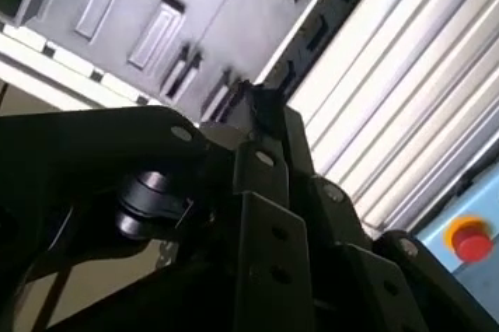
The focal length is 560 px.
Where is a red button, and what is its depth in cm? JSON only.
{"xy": [471, 244], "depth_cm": 42.9}
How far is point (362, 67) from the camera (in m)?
0.422
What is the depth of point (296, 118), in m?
0.155
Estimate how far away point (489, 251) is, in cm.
43.2
